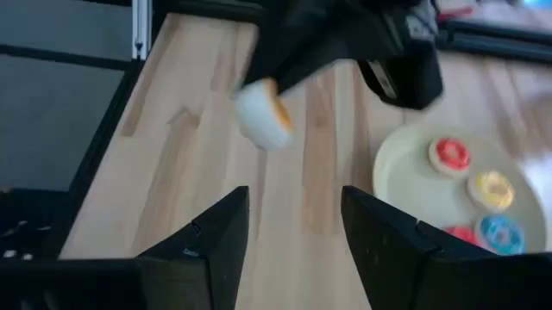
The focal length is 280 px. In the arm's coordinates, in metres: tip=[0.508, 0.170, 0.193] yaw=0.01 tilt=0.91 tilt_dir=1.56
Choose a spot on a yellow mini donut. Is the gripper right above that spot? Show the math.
Yellow mini donut: at (489, 185)
Where the gripper would land: (279, 278)
Gap right in the picture ~ 0.254 m
Gap up in the picture ~ 0.104 m
Picture right, in the arm's axes = (cos(yaw), sin(yaw)) = (cos(0.01), sin(0.01)) = (1.000, 0.010)
Picture up, in the arm's axes = (-sin(yaw), cos(yaw)) = (-0.010, 1.000)
Move = gap right * picture right + gap up * picture up = 0.254 * (1.000, 0.010) + 0.104 * (-0.010, 1.000) = (0.253, 0.107) m
Target = tip + move = (0.508, 0.170) + (0.253, 0.107) = (0.761, 0.277) m
Distance to move = sqrt(0.253**2 + 0.107**2) = 0.275 m
Lined up (within 0.02 m)? 0.275 >= 0.02, so no
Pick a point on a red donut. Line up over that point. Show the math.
Red donut: at (453, 153)
Where the gripper would land: (279, 278)
Gap right in the picture ~ 0.218 m
Gap up in the picture ~ 0.145 m
Picture right, in the arm's axes = (cos(yaw), sin(yaw)) = (cos(0.01), sin(0.01)) = (1.000, 0.010)
Picture up, in the arm's axes = (-sin(yaw), cos(yaw)) = (-0.010, 1.000)
Move = gap right * picture right + gap up * picture up = 0.218 * (1.000, 0.010) + 0.145 * (-0.010, 1.000) = (0.217, 0.147) m
Target = tip + move = (0.508, 0.170) + (0.217, 0.147) = (0.725, 0.317) m
Distance to move = sqrt(0.217**2 + 0.147**2) = 0.262 m
Already lined up (within 0.02 m)? 0.262 >= 0.02, so no
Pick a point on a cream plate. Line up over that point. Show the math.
Cream plate: at (428, 194)
Where the gripper would land: (279, 278)
Gap right in the picture ~ 0.180 m
Gap up in the picture ~ 0.096 m
Picture right, in the arm's axes = (cos(yaw), sin(yaw)) = (cos(0.01), sin(0.01)) = (1.000, 0.010)
Picture up, in the arm's axes = (-sin(yaw), cos(yaw)) = (-0.010, 1.000)
Move = gap right * picture right + gap up * picture up = 0.180 * (1.000, 0.010) + 0.096 * (-0.010, 1.000) = (0.179, 0.098) m
Target = tip + move = (0.508, 0.170) + (0.179, 0.098) = (0.687, 0.268) m
Distance to move = sqrt(0.179**2 + 0.098**2) = 0.204 m
Already lined up (within 0.02 m)? 0.204 >= 0.02, so no
